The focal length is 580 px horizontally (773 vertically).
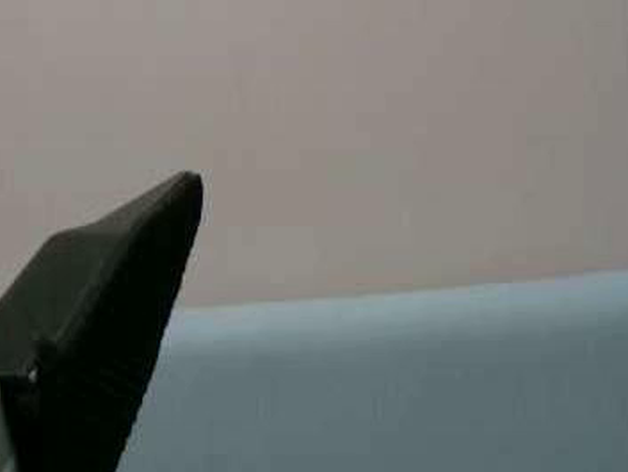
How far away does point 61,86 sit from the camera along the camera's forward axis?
2.109 ft

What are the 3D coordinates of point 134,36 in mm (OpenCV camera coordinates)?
(-184, -155, 613)

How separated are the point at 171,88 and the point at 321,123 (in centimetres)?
16.2

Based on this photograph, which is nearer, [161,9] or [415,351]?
[415,351]

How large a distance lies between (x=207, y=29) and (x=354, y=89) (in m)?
0.16

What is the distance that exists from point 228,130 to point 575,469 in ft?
1.28

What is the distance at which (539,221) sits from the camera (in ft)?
1.66

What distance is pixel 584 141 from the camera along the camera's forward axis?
0.49 metres

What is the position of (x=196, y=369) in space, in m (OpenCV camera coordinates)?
(-0.097, 0.084, 0.505)

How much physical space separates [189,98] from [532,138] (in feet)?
1.12

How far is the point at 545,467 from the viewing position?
39.9 centimetres

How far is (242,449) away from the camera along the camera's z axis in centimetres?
48.4

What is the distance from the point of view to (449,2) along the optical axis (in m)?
0.51

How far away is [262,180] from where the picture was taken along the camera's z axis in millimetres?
584

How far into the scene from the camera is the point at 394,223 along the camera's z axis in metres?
0.55

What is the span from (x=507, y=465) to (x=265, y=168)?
1.016 feet

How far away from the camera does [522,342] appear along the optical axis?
0.40 meters

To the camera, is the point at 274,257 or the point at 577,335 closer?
the point at 577,335

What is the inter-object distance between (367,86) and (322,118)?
0.05m

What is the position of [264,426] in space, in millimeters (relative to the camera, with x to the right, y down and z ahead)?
(-38, 115, 478)

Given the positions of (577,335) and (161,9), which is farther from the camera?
(161,9)
